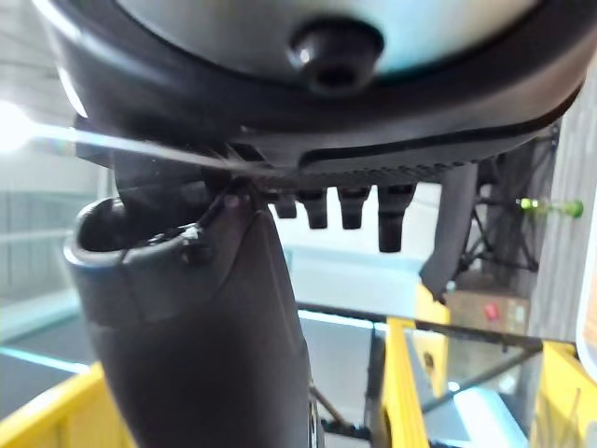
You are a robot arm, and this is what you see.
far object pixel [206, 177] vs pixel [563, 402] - pixel [563, 402]
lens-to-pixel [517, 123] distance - 6 cm
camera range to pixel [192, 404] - 7 cm
